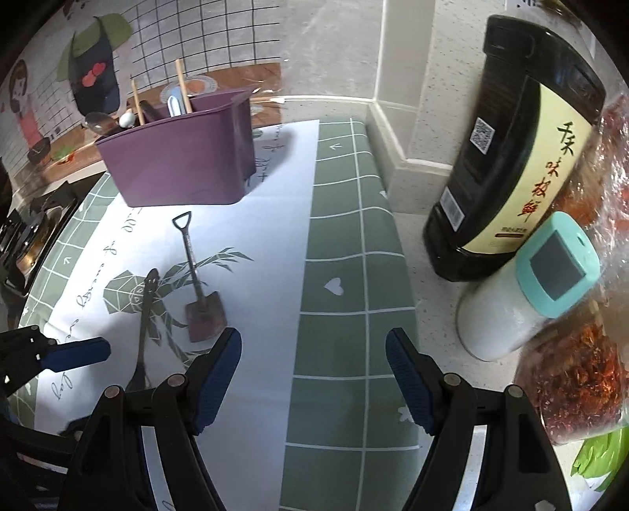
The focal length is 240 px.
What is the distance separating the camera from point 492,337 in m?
0.131

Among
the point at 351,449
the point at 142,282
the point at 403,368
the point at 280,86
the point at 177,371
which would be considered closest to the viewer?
the point at 403,368

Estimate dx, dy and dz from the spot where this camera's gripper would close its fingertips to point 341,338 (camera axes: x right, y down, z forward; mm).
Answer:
(18, 12, 31)

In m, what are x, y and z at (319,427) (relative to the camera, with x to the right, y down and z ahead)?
(0.003, 0.099, 0.126)

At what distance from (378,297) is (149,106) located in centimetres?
35.2

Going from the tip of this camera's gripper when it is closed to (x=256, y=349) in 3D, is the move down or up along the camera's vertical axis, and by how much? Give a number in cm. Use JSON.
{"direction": "down", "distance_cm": 2.1}

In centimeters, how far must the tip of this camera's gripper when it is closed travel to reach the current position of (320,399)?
4.8

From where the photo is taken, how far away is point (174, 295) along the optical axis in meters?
0.182

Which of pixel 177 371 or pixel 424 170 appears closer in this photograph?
pixel 177 371

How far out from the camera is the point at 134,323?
165 mm

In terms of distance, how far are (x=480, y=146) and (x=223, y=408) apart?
9.42 inches

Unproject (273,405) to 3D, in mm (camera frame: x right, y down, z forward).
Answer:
(-26, 89, 136)

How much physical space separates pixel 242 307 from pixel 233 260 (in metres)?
0.047

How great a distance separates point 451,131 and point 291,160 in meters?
0.191

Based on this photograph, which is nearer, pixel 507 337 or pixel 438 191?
pixel 507 337

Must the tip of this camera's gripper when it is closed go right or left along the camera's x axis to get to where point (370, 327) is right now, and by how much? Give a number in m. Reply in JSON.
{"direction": "right", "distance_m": 0.038}

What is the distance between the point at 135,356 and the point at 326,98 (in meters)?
0.411

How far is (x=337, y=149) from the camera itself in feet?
0.914

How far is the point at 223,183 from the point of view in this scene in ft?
0.721

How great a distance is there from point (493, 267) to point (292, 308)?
0.173 meters

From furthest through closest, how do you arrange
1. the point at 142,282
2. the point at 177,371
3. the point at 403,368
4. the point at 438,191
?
the point at 438,191 > the point at 142,282 > the point at 177,371 > the point at 403,368

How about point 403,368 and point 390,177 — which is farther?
point 390,177

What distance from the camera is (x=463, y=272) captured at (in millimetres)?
178

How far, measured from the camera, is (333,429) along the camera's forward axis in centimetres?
12.3

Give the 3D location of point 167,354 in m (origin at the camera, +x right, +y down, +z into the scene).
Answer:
(-0.112, 0.067, 0.152)

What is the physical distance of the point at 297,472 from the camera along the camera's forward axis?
10.9cm

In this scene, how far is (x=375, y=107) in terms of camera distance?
29.5 centimetres
